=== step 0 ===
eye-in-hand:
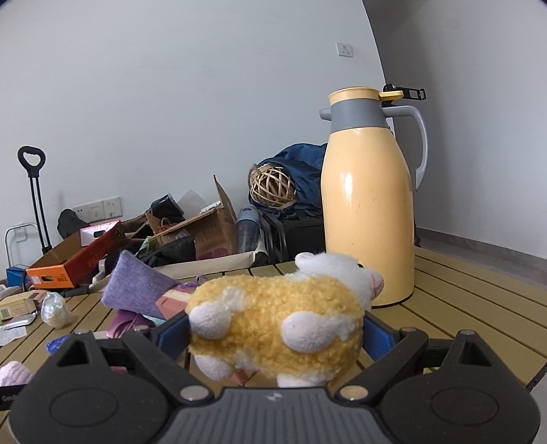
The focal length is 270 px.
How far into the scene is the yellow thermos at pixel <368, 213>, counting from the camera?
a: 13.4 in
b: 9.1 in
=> a
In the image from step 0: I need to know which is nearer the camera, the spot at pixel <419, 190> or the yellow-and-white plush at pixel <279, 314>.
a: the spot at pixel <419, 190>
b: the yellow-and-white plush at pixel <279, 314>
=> b
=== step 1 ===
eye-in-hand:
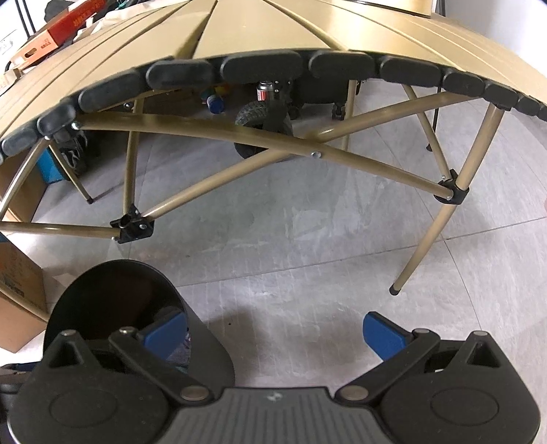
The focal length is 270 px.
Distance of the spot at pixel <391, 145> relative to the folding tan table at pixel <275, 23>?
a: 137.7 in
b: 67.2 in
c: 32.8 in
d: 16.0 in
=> c
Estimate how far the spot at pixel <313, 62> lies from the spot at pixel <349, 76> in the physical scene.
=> 0.6 in
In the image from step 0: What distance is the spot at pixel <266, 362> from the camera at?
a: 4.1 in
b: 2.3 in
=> a
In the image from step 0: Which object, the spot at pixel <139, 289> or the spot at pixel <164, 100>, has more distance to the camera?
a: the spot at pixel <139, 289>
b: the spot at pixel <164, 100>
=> b
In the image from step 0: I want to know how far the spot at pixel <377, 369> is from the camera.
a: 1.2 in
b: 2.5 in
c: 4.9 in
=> b
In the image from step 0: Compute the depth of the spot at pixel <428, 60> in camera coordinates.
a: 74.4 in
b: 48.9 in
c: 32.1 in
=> a
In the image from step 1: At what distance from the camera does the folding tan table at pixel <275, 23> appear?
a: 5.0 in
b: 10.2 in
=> a
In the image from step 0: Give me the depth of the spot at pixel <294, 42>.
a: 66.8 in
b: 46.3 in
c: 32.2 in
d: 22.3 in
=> b
